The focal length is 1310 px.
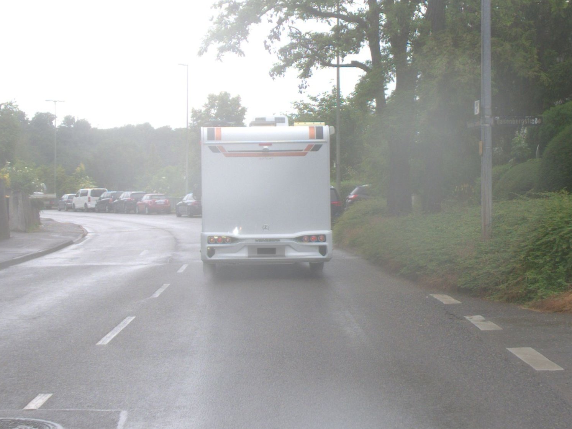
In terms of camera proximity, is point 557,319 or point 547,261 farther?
point 547,261

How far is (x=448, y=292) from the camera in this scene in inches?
763

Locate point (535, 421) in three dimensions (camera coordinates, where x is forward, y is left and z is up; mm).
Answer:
(8864, -1672, -1379)

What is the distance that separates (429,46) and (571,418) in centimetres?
2270

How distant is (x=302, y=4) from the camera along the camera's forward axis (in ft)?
101

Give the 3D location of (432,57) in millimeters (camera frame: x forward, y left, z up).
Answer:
(27473, -3062, 3264)

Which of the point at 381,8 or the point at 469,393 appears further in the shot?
the point at 381,8

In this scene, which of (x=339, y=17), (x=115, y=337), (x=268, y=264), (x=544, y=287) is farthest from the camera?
(x=339, y=17)

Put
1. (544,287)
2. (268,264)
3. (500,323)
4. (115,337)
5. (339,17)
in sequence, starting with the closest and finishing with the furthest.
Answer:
(115,337) < (500,323) < (544,287) < (268,264) < (339,17)

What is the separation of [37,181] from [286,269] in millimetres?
31526

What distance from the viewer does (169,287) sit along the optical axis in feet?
67.4

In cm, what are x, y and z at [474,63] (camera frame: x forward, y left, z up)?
(2612, -374, 297)

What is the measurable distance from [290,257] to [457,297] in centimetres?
395

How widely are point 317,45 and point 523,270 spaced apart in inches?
836

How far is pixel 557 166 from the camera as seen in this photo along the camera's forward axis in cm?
3385

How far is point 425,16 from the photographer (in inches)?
1264

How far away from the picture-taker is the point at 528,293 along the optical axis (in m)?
17.5

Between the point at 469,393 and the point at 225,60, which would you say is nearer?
the point at 469,393

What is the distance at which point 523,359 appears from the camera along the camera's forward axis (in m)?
12.2

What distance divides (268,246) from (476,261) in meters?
3.99

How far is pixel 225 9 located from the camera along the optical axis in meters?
30.8

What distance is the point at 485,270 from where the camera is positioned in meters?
18.6

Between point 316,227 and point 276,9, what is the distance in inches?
451
